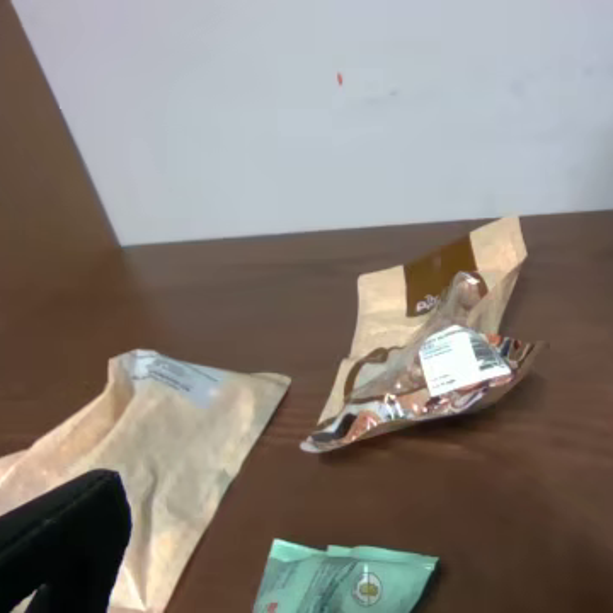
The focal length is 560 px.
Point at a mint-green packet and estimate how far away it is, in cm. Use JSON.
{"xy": [343, 579], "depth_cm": 23.2}
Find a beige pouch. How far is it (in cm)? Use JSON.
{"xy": [169, 428], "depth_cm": 34.8}
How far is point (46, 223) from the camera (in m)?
0.633
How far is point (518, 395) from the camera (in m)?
0.368
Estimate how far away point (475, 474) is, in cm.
31.8
